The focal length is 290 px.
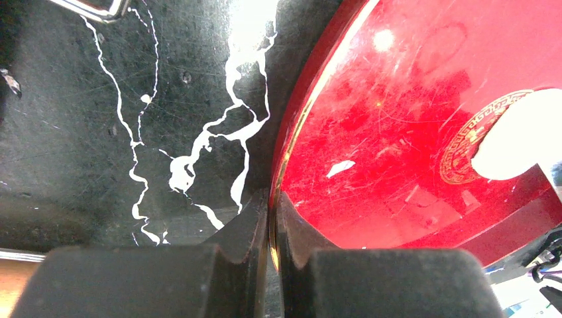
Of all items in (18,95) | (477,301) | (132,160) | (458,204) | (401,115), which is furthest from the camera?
(458,204)

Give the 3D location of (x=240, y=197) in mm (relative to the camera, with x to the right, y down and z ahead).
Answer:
(-18, 18, 146)

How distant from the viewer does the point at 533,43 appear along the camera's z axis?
0.135 m

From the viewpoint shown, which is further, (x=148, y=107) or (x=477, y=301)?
(x=148, y=107)

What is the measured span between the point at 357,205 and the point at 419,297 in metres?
0.150

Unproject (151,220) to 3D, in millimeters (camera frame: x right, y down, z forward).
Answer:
(-60, 28, 137)

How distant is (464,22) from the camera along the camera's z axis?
4.63 inches

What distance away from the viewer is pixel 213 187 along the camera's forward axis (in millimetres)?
137

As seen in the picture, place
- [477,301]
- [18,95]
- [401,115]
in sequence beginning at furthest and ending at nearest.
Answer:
[401,115]
[18,95]
[477,301]

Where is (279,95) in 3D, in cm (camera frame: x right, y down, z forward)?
(0.1, -2.7, 11.7)

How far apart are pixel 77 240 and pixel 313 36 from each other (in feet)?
0.448

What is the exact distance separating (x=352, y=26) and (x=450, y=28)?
56 millimetres

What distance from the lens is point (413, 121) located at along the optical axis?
0.474 feet

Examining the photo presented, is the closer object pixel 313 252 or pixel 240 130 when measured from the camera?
pixel 313 252

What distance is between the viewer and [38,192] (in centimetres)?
11.1

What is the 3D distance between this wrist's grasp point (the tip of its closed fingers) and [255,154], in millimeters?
28

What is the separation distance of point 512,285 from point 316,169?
1.733 feet

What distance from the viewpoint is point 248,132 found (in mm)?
123

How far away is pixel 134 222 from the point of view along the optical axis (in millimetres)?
135

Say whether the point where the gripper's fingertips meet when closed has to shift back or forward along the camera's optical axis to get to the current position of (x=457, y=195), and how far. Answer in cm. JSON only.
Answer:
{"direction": "forward", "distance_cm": 5.7}

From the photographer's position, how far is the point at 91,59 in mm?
88

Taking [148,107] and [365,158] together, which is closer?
[148,107]

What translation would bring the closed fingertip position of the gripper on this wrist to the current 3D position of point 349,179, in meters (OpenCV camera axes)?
(0.043, -0.008, 0.008)

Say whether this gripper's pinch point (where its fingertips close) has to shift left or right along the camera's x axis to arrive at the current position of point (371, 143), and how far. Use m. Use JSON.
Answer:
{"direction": "right", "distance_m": 0.051}

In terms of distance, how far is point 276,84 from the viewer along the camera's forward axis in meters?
0.113

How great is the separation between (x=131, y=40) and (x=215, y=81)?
1.16 inches

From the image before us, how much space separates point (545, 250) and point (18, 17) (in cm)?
57.6
